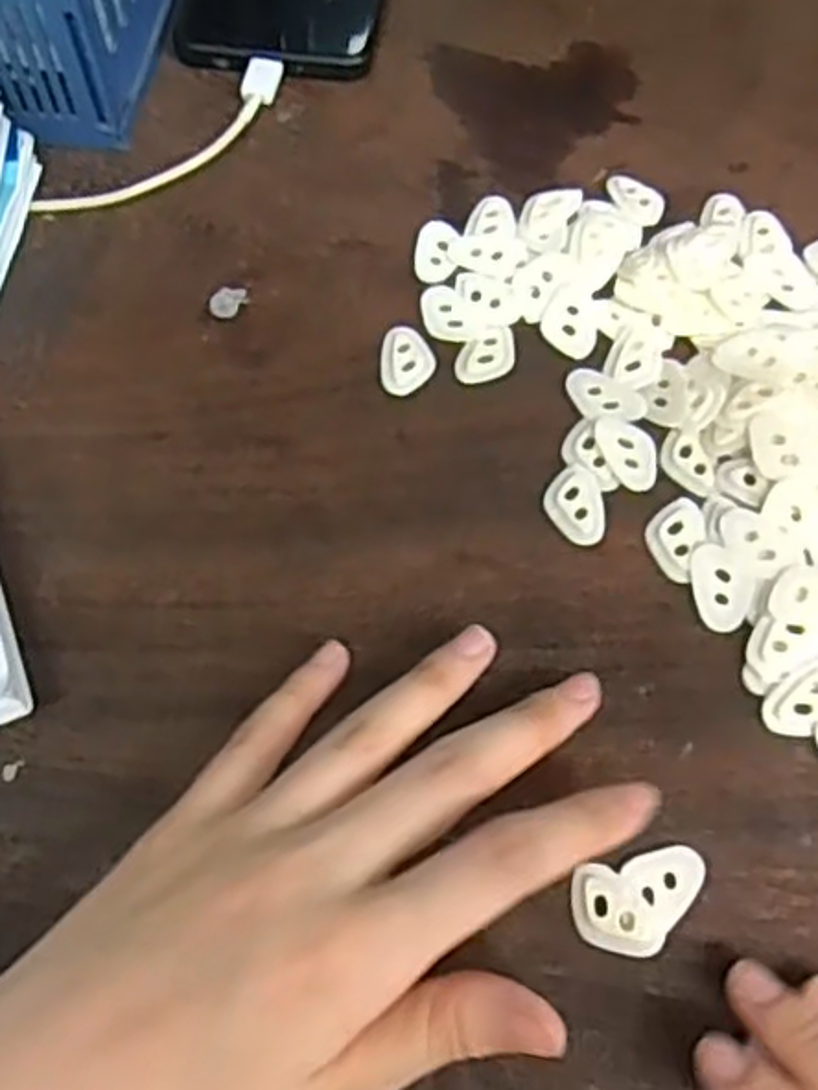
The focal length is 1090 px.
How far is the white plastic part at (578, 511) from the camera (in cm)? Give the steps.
Endpoints: (576, 464), (576, 546)
Actual size ≈ 2.4 cm
Apparent size = 546 − 464 = 82 px
Distance = focal length × actual size ÷ apparent size = 1090 × 2.4 ÷ 82 = 31.9 cm
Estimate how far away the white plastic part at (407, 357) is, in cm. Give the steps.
Endpoints: (403, 325), (403, 397)
Actual size ≈ 2.3 cm
Apparent size = 397 − 325 = 72 px
Distance = focal length × actual size ÷ apparent size = 1090 × 2.3 ÷ 72 = 34.8 cm
